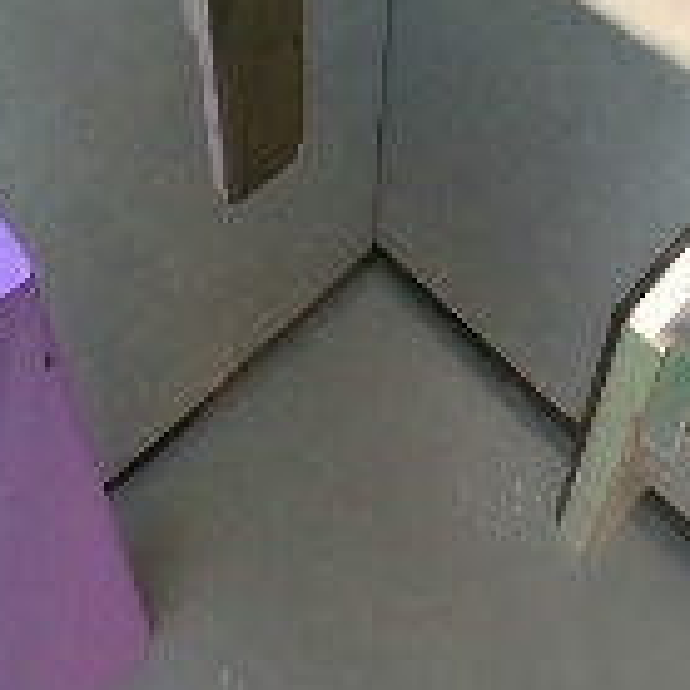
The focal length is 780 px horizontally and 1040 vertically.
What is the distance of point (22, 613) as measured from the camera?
0.249m

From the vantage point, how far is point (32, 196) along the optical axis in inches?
13.24

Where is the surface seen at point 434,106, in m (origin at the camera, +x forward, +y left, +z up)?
(0.414, -0.046, 0.091)

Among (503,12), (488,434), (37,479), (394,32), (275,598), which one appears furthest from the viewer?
(394,32)

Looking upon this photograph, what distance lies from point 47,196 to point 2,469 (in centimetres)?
14.3

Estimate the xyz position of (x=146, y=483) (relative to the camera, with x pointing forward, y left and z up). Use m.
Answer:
(0.352, 0.090, -0.048)

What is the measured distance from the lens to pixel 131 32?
1.185 feet

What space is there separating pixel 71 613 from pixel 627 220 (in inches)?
10.37

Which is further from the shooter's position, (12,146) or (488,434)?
(488,434)

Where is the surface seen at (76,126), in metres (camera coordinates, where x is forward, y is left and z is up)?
(0.347, 0.116, 0.070)

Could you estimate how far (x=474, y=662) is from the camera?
0.996 ft

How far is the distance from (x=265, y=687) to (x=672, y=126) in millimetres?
249

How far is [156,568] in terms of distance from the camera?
32.9cm

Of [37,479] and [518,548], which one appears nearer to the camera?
[37,479]

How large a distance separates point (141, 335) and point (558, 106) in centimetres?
20.9

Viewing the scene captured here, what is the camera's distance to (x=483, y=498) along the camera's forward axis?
34.5 centimetres

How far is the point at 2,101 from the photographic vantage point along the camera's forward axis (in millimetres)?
332

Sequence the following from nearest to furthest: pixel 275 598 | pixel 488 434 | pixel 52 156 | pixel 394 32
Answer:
1. pixel 275 598
2. pixel 52 156
3. pixel 488 434
4. pixel 394 32

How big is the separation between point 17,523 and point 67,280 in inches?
5.00

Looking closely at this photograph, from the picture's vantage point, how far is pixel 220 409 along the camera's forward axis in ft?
1.229

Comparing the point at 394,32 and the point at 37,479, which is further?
the point at 394,32

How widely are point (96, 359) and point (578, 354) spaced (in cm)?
21.8

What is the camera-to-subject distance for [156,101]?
36.6cm
